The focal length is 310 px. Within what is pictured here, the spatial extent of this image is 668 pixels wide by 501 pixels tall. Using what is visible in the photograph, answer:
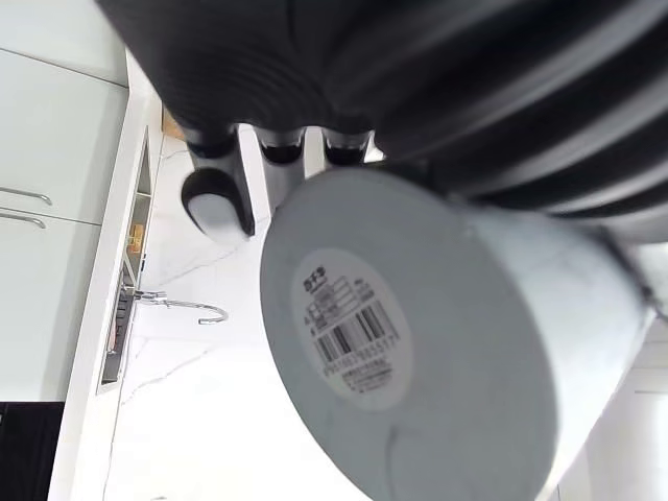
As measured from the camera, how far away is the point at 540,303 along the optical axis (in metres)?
0.06

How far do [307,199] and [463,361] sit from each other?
6.2cm

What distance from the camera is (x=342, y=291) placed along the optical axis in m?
0.09

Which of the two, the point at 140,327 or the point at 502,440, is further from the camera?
the point at 140,327

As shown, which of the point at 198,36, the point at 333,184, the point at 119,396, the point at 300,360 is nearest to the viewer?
the point at 198,36

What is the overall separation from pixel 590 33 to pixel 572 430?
2.73 inches

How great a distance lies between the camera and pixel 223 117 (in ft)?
0.26

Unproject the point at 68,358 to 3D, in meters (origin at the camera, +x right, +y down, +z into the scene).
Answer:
(-0.547, 0.204, 0.631)

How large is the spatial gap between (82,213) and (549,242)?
94.9 cm

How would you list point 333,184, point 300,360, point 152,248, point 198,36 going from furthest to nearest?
point 152,248 > point 300,360 > point 333,184 > point 198,36

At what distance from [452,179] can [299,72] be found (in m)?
0.04

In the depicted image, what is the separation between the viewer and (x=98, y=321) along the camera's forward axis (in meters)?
0.68

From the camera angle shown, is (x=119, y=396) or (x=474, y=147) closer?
(x=474, y=147)

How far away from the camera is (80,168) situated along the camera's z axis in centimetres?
77.8

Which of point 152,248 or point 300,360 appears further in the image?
point 152,248

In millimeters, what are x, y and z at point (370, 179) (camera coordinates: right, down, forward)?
(7, -19, 79)

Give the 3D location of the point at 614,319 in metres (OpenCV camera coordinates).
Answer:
(0.063, 0.015, 0.073)

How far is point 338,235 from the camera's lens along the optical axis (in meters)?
0.09

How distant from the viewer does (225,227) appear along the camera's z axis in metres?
0.11

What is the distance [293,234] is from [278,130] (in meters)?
0.03

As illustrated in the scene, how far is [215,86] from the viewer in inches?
2.87

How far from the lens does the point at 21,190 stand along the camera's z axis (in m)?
0.72
